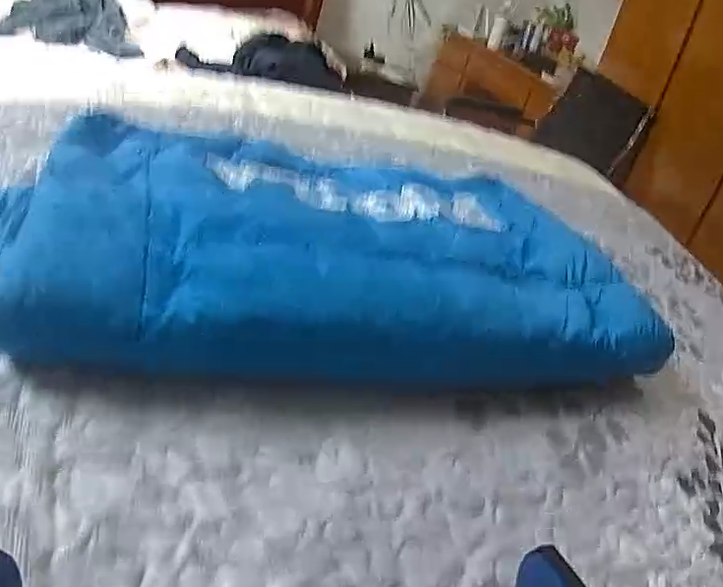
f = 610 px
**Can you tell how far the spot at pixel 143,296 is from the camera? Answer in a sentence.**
Seen from the camera, the spot at pixel 143,296 lies at a depth of 0.28m.

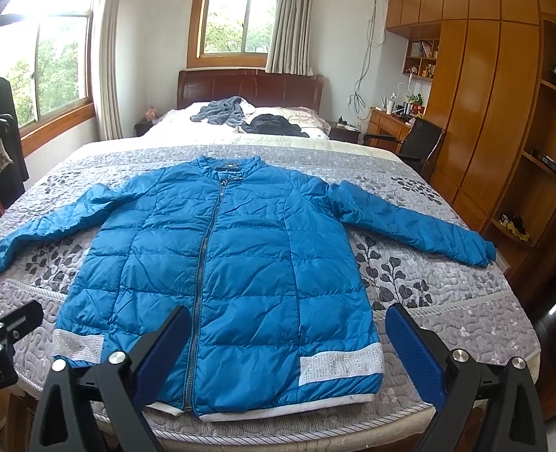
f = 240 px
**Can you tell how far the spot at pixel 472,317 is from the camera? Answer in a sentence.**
Seen from the camera, the spot at pixel 472,317 lies at a depth of 0.30m.

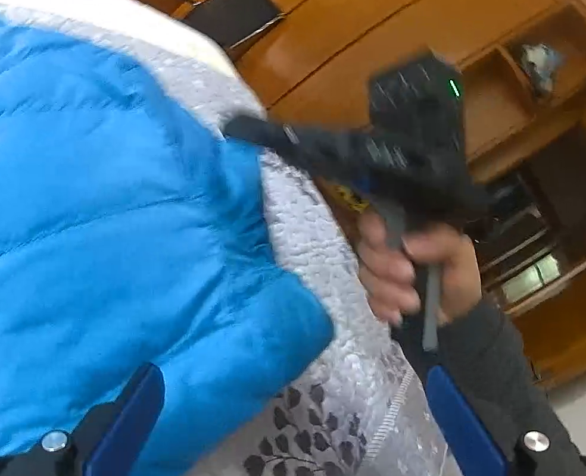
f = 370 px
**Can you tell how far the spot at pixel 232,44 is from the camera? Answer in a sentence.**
Seen from the camera, the spot at pixel 232,44 lies at a depth of 1.55m.

